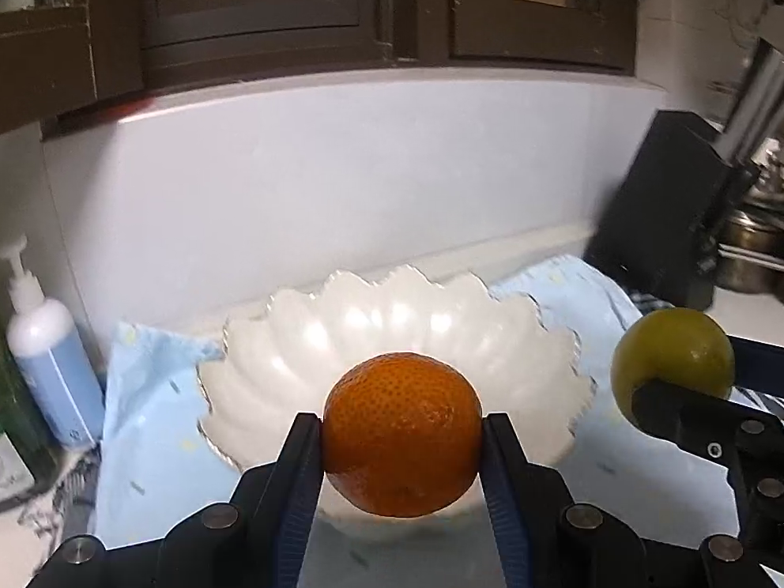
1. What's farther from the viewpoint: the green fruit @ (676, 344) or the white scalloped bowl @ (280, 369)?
The white scalloped bowl
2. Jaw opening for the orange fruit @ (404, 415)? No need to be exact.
4 cm
